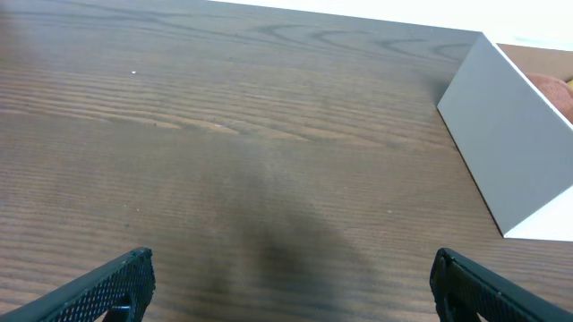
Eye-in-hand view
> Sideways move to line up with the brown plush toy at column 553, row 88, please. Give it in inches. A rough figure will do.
right: 9
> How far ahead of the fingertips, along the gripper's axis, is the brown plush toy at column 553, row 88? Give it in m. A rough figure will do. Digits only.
0.19
